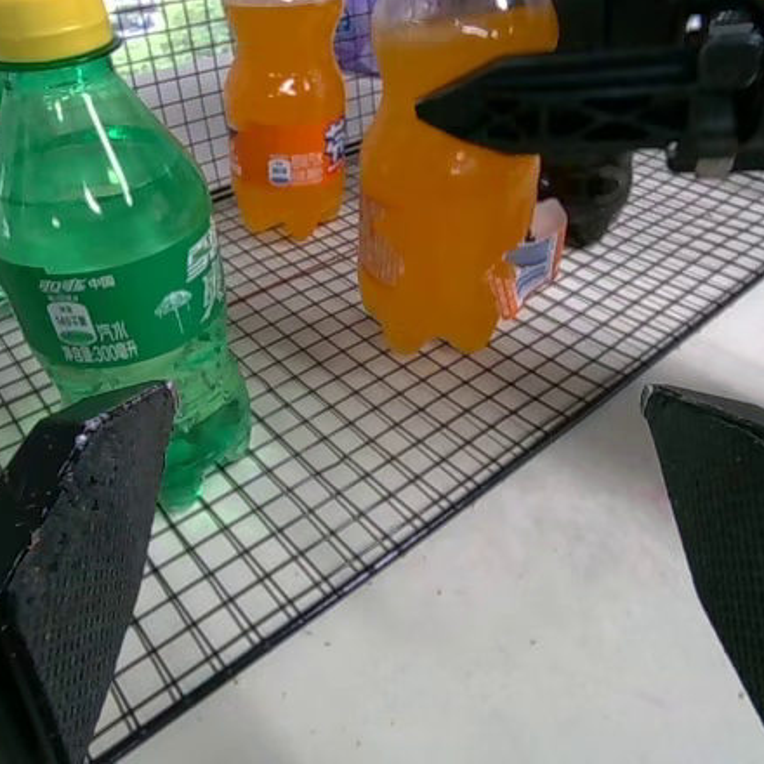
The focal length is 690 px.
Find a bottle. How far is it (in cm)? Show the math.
Position in the image: (96, 221)
Edges: (0, 278), (207, 189)
Size in the image = sqrt((207 - 0)**2 + (278 - 189)**2) = 225 px
Real size ~ 6.0 cm
Depth = focal length * real size / size in the image = 690 * 6.0 / 225 = 18.4 cm
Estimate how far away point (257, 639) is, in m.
0.196
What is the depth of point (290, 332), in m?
0.312
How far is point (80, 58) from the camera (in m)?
0.161
